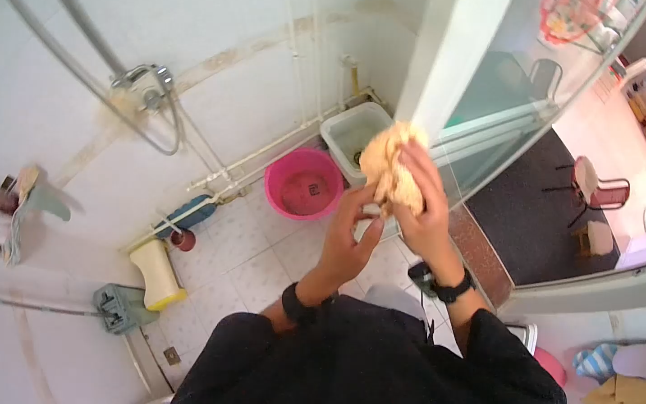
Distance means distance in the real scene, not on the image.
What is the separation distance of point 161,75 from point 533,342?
176.5 cm

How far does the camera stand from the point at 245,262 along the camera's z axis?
1520 millimetres

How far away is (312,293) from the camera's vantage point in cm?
35.2

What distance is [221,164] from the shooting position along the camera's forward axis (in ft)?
4.089

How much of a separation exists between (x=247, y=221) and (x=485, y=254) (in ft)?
4.812

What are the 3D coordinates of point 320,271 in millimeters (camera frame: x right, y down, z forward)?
(-3, 90, 354)

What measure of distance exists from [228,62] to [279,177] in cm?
90.5

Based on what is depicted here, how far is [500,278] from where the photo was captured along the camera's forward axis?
144.0cm

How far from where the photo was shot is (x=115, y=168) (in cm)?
84.3

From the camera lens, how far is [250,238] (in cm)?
155.8

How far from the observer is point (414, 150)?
12.48 inches

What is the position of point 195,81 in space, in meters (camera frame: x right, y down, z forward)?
(-0.424, -0.406, 0.798)

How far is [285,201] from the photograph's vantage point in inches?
63.89

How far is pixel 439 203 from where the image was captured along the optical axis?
0.304 meters

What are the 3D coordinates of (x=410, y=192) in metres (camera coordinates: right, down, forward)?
(0.099, -0.011, 0.304)

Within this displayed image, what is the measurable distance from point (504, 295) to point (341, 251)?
168.4 centimetres
